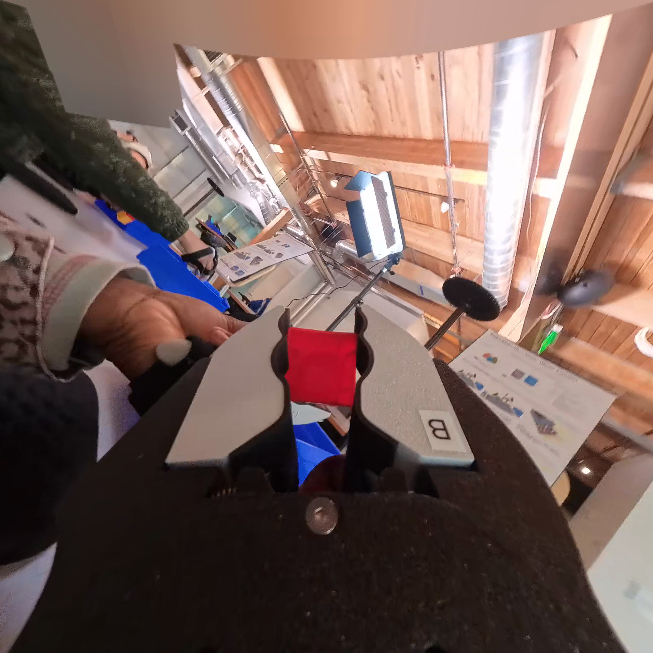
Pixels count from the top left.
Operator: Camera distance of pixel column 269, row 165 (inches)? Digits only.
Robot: 182.6
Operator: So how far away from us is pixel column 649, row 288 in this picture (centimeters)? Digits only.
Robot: 251.0
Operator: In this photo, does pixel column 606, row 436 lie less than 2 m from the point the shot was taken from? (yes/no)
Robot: No
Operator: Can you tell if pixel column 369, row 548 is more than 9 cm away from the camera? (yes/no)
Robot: No
